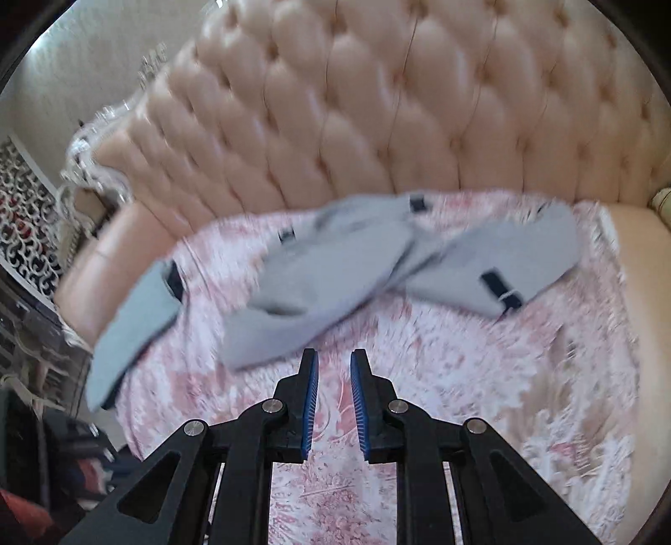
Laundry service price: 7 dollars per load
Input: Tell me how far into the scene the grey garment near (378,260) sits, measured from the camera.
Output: around 0.301m
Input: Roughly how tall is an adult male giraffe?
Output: About 5 to 5.5 metres
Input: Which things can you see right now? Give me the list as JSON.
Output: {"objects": ["tufted beige-pink sofa", "pink patterned cloth", "grey garment with dark patches", "grey-blue cloth over the sofa's edge", "silver ornate trim", "black gripper fingers with blue inner edges"]}
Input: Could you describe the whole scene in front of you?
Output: A tufted, beige-pink sofa with ornate silver trim fills most of the view, and a pink and white patterned cloth is spread over its seat. A crumpled grey garment with dark patches lies on the cloth, and a grey-blue piece of fabric hangs near the left side. My two black gripper fingers with blue inner edges reach in from the bottom.
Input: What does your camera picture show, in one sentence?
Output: It shows my open black gripper in front of a tufted sofa covered with a pink patterned cloth, with grey clothing lying on it.
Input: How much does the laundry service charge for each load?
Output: 7 dollars
